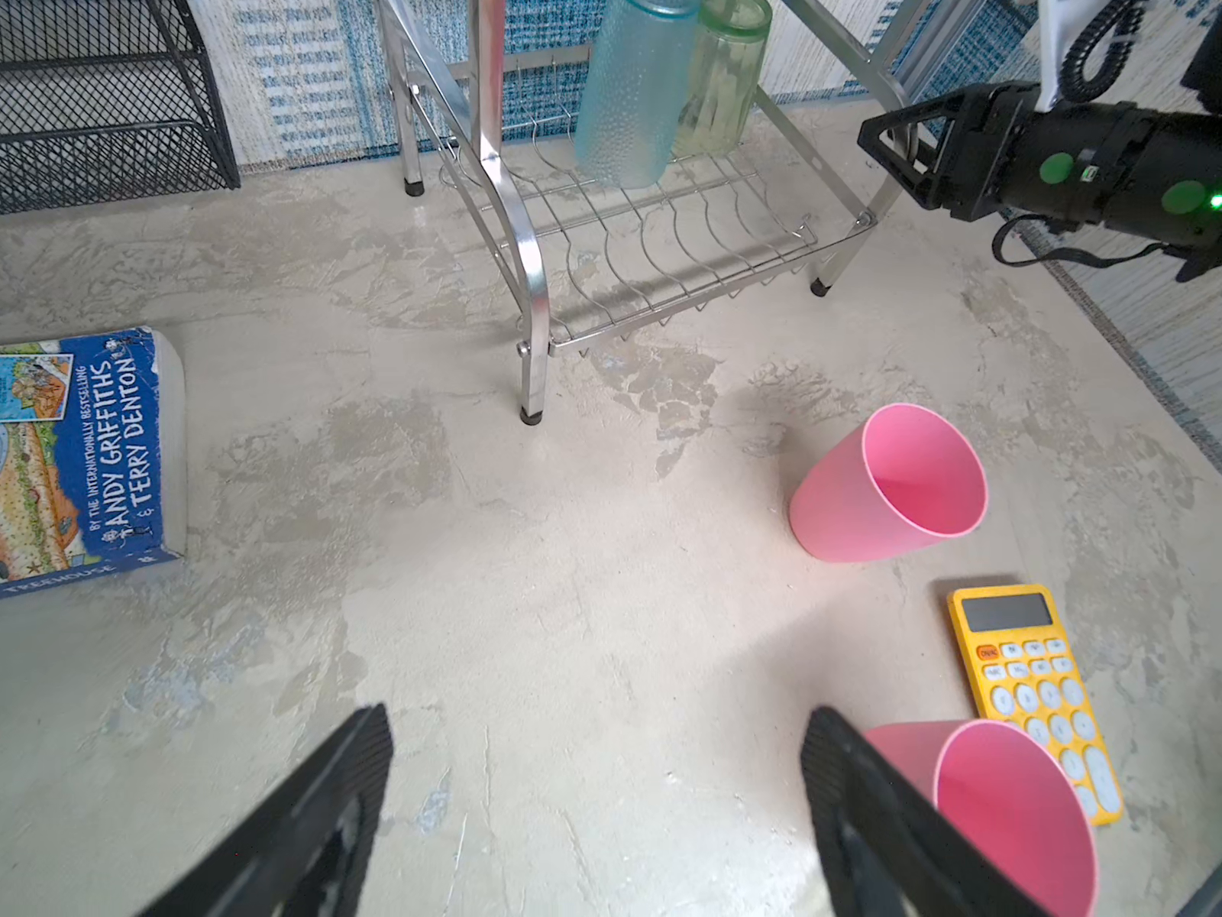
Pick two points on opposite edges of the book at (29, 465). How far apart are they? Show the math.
True span ≈ 13.4 cm
Edge pixels: (16, 345), (44, 586)
Apparent span = √((44 - 16)² + (586 - 345)²) = 243 px
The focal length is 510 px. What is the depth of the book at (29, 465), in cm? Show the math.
Depth = focal length · true span / apparent span = 510 · 13.4 / 243 = 28.1 cm
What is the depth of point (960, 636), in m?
0.356
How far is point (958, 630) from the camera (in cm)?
35.8
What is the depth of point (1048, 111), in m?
0.298
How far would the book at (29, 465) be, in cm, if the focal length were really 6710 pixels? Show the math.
Depth = focal length · true span / apparent span = 6710 · 13.4 / 243 = 370.0 cm
